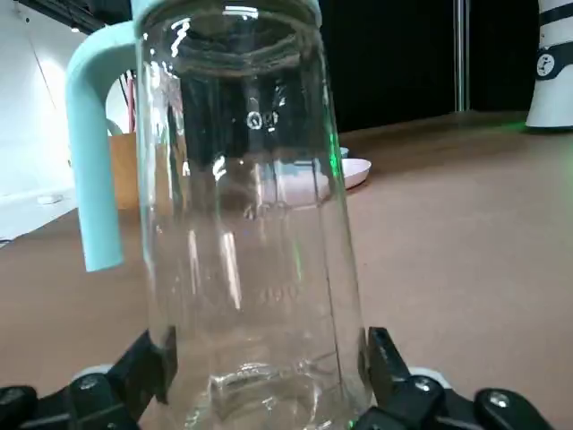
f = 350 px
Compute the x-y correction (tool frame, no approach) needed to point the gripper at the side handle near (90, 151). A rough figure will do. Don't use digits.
left: eighty-one millimetres and up: eighty-one millimetres

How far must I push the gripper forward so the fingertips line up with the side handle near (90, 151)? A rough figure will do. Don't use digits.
eight millimetres

